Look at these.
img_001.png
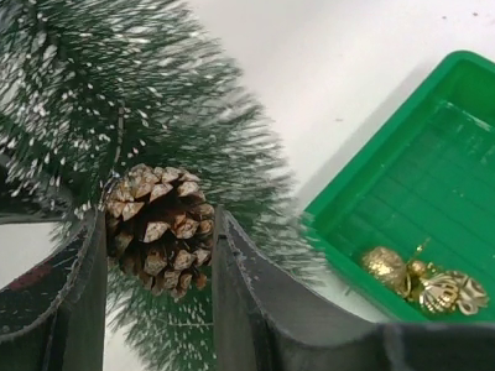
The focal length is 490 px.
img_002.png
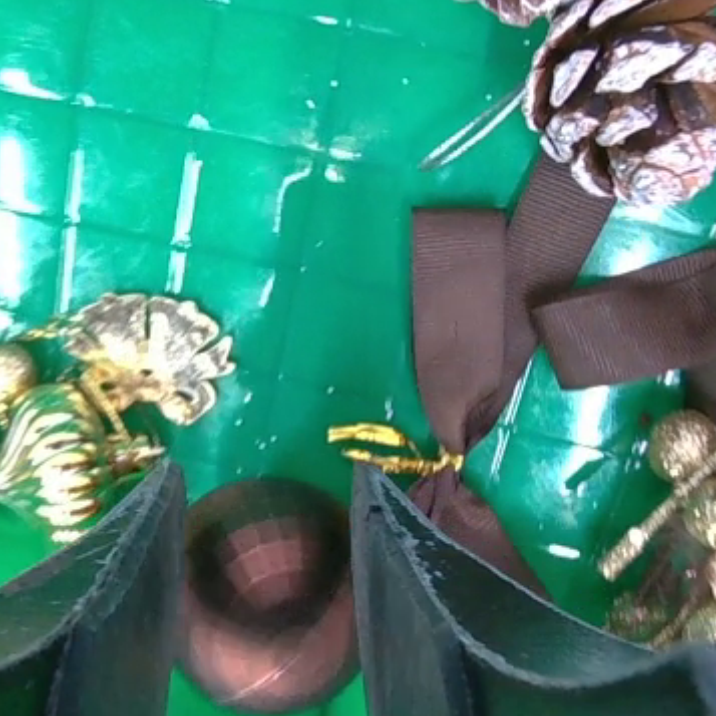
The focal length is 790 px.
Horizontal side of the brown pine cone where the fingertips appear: left
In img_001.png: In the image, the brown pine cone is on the left.
